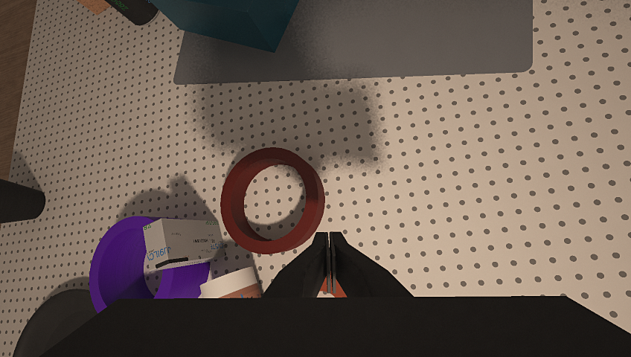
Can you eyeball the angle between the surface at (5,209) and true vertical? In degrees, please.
Approx. 12°
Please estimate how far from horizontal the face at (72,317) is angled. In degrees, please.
Approx. 1°
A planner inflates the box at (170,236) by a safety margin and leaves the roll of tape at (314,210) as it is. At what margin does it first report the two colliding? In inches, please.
Approx. 0.8 in
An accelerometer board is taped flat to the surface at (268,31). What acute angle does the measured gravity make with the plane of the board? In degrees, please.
Approx. 0°
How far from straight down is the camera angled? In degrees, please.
Approx. 20°
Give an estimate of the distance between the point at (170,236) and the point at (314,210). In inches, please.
Approx. 4.6 in
